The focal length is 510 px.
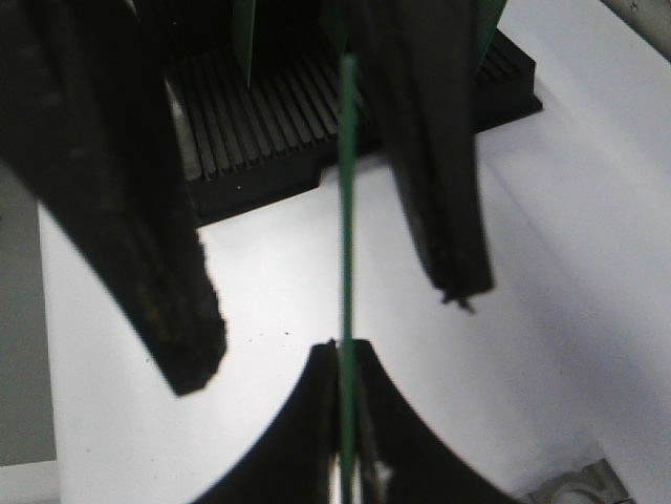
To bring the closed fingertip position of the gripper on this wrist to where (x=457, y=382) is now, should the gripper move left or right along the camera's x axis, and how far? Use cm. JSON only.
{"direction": "right", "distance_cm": 6.2}

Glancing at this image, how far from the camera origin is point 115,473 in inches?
10.51

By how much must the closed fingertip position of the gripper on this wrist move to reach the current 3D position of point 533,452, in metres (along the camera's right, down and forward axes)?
(0.094, 0.071, 0.137)

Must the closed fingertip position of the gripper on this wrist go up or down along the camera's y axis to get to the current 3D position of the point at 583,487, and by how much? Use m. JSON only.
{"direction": "down", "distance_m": 0.080}

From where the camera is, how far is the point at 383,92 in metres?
0.07

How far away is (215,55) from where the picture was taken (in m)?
0.41

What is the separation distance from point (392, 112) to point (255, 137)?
0.29 m

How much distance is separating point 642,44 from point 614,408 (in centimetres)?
27.7

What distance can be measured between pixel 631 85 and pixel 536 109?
0.07 meters

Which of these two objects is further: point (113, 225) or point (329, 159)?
point (329, 159)

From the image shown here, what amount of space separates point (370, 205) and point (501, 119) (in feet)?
0.38

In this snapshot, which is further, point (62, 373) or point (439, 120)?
point (62, 373)

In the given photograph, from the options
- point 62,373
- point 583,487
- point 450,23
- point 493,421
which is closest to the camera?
point 450,23

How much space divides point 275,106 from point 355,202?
92mm

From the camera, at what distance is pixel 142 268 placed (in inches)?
3.09

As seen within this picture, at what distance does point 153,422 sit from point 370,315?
132 millimetres

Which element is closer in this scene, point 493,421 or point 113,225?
point 113,225

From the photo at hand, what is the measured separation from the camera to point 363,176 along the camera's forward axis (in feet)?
1.16

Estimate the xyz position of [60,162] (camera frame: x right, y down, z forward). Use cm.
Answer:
(-3.5, -1.0, 6.5)

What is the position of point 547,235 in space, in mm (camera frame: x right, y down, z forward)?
(126, -3, 314)

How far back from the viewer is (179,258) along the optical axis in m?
0.09

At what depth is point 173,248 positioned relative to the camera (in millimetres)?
87

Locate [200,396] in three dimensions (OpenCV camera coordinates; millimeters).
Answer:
(-76, 85, 284)

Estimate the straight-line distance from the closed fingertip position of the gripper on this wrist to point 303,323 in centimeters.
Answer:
18.5

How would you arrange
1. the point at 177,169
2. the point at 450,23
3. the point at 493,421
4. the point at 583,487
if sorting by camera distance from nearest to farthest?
the point at 450,23, the point at 177,169, the point at 583,487, the point at 493,421

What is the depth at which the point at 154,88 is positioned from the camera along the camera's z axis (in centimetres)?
9.2

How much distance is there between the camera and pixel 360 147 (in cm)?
35.6
